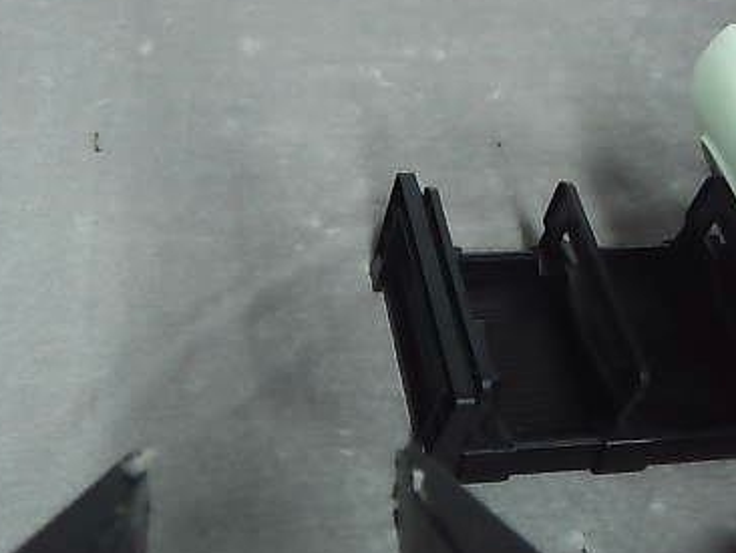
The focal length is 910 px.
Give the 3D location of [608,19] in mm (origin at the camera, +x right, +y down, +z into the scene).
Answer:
(160, -174, 634)

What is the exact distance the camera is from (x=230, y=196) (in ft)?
1.629

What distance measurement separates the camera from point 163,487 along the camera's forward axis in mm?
394

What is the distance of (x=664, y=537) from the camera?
1.375 ft

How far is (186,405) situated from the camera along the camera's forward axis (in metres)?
0.419

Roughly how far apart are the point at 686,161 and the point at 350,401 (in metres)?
0.266

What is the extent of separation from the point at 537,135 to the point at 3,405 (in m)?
0.340

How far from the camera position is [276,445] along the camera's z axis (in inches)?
16.30

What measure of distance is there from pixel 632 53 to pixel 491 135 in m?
0.132

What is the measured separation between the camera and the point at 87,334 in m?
0.433

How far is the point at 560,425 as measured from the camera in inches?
17.28

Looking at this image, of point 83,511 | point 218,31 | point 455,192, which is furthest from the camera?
point 218,31

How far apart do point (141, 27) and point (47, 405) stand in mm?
270

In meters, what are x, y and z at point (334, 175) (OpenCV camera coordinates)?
(-0.019, -0.057, 0.517)

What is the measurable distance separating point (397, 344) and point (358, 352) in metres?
0.019

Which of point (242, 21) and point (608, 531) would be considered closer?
point (608, 531)

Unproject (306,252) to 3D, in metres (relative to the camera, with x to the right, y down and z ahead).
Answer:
(-0.032, -0.013, 0.481)

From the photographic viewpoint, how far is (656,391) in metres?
0.446

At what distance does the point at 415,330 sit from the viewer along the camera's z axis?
42.2 cm

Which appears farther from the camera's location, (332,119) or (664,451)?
(332,119)

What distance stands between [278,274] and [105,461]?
0.431ft

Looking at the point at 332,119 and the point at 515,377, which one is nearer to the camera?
the point at 515,377

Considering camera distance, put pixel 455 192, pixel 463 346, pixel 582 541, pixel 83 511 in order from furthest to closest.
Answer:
pixel 455 192 > pixel 582 541 > pixel 463 346 > pixel 83 511
